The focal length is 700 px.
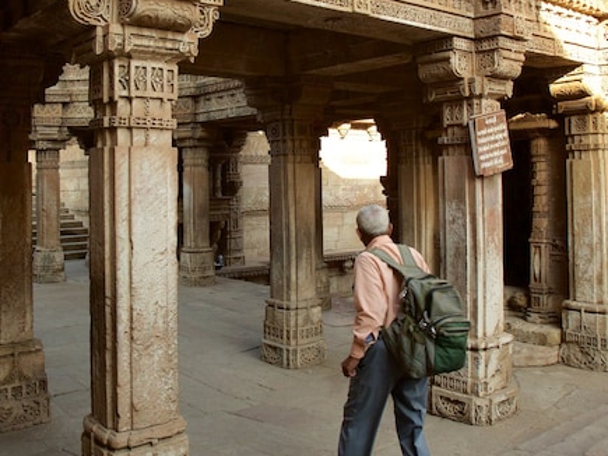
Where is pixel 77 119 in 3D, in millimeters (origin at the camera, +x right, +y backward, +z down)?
(-4569, -13651, -2182)

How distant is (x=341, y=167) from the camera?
19644mm

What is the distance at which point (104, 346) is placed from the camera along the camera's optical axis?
3787 mm

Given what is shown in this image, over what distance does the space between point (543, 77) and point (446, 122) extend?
2.66 meters

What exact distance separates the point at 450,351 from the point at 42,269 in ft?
38.2

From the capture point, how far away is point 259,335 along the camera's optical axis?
31.2ft

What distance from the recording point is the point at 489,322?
20.3ft

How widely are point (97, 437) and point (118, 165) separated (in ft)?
4.84

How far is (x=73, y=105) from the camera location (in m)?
13.8

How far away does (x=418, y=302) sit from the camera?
3.98 m

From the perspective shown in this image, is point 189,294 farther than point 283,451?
Yes

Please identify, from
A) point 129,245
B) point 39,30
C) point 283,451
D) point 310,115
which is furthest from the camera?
point 310,115

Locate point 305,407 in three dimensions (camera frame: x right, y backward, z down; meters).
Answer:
(0.00, -6.46, 1.65)

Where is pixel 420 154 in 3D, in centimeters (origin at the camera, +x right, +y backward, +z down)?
(151, -932, -98)

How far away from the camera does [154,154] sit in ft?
12.3

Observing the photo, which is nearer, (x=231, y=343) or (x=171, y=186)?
(x=171, y=186)

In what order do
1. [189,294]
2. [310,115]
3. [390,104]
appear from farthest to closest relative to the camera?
[189,294] > [390,104] > [310,115]

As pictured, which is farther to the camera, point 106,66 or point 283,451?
point 283,451

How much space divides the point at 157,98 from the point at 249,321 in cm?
703

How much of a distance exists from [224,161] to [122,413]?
12411 millimetres

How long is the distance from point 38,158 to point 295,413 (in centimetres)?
957

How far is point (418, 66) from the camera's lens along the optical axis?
594 centimetres

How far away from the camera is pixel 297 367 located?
7838 millimetres
